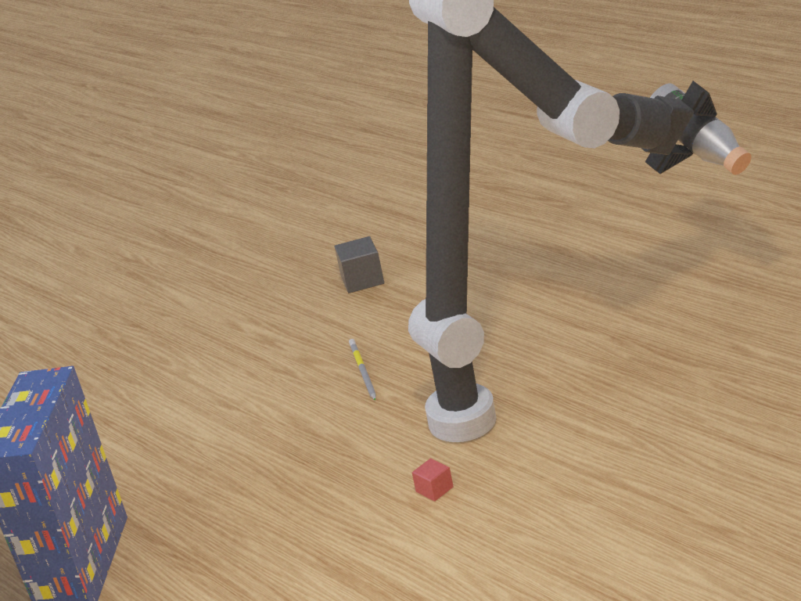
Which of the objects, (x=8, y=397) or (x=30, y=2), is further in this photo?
(x=30, y=2)

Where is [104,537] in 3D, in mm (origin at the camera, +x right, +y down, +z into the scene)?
(-320, 256, 1447)

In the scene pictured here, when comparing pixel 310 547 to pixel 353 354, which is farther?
pixel 353 354

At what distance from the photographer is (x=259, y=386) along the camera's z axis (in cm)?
171.3

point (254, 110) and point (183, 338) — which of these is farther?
point (254, 110)

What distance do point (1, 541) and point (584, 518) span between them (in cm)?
66.3

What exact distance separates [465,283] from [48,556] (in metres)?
0.522

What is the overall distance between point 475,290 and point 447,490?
427mm

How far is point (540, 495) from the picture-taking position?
143.2 centimetres

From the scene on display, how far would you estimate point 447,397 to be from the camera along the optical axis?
1.524m

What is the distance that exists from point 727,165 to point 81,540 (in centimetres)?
82.6

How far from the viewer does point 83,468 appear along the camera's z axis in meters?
1.412

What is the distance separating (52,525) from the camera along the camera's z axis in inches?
52.54

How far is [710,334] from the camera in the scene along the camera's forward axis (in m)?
1.636

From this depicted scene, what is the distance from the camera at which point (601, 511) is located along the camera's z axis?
1.393 m

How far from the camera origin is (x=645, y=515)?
4.515 feet

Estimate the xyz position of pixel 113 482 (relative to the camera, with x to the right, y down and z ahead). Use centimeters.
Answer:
(-32.0, 20.2, 149.2)
